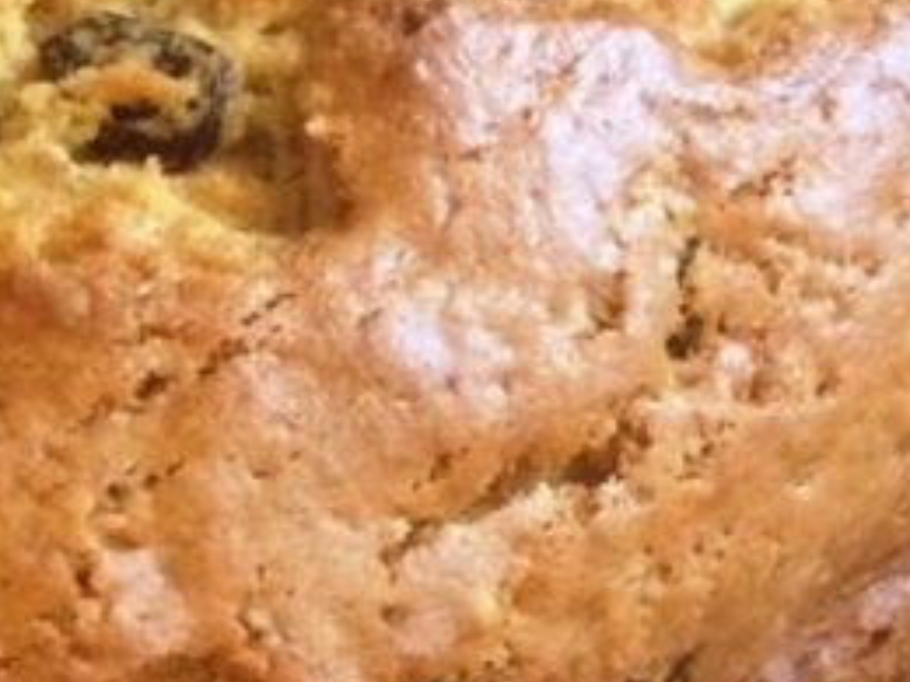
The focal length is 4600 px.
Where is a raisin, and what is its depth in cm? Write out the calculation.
Pixel: (148, 117)
Edge pixels: (57, 33), (218, 138)
Apparent span = √((218 − 57)² + (138 − 33)²) = 192 px
Physical span ≈ 1.6 cm
Depth = focal length × physical span ÷ apparent span = 4600 × 1.6 ÷ 192 = 38.3 cm
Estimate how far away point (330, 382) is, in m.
0.367
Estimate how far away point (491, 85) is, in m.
0.381
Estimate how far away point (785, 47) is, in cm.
39.5
